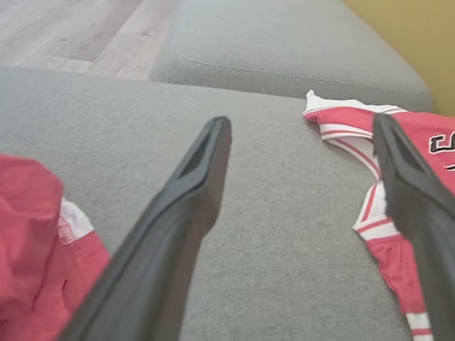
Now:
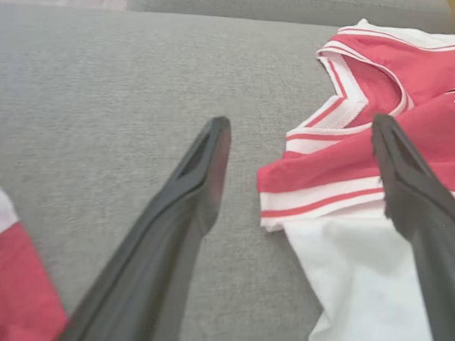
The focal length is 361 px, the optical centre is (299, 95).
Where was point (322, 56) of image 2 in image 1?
[317, 125]
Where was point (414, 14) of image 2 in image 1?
[396, 94]
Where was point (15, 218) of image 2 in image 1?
[91, 227]
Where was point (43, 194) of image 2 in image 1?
[108, 213]
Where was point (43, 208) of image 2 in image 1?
[109, 223]
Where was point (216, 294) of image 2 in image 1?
[235, 290]
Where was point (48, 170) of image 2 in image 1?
[111, 197]
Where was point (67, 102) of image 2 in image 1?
[121, 149]
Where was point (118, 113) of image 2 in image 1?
[160, 160]
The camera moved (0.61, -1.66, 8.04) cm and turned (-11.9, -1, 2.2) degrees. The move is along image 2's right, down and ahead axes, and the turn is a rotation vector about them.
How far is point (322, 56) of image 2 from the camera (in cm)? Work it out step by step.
Match in image 1: (317, 125)
Lens distortion: small
Without the rotation = (317, 125) rotated by (11.9, 1, -2.2) degrees = (323, 49)
Disparity in y = 49 − 56 = -7 px, too small to triangulate
Estimated depth ≈ 33.3 cm
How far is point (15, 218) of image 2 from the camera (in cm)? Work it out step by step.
Match in image 1: (91, 227)
Lens distortion: too large to triangulate
Estimated depth ≈ 16.6 cm
